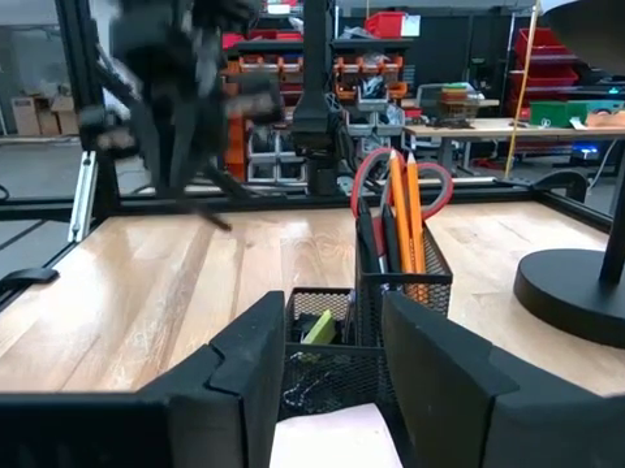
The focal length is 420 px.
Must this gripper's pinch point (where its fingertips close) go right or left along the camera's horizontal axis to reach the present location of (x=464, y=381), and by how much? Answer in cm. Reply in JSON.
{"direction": "right", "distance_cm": 1.8}

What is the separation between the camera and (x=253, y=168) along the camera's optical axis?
88.09 inches

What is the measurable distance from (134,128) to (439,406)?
0.345 metres

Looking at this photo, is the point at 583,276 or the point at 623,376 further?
the point at 583,276

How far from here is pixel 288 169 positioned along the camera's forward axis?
87.09 inches

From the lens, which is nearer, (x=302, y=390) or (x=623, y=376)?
(x=302, y=390)

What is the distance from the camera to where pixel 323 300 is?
0.348 meters

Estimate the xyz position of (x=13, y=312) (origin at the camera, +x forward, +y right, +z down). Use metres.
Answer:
(0.393, -0.292, 0.077)

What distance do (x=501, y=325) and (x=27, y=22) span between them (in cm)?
558.0

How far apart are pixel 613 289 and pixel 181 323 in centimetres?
38.7

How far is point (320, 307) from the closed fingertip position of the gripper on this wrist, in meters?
0.242

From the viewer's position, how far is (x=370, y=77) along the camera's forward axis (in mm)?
2108

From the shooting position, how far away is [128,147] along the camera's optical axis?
1.243 feet

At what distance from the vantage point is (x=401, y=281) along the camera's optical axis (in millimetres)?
241

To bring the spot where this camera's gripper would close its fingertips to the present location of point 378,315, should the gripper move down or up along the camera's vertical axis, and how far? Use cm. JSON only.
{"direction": "down", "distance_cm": 3.0}

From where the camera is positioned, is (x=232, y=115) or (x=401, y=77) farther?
(x=401, y=77)

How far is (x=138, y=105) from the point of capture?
1.134ft

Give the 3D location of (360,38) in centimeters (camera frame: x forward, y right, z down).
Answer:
(211.5, 23.5, -97.9)

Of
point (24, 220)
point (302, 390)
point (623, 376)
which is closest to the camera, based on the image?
point (302, 390)

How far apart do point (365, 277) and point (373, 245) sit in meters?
0.053

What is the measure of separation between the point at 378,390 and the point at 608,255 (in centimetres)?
26.7

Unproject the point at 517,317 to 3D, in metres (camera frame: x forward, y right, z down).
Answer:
(0.387, 0.184, 0.076)

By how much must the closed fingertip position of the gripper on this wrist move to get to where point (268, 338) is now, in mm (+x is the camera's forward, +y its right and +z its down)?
(-31, -13, 1)

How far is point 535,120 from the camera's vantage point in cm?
236.3

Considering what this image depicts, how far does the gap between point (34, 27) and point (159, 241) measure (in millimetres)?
5199

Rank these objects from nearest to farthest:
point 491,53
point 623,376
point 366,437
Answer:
point 366,437
point 623,376
point 491,53

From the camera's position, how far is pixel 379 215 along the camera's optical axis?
0.336m
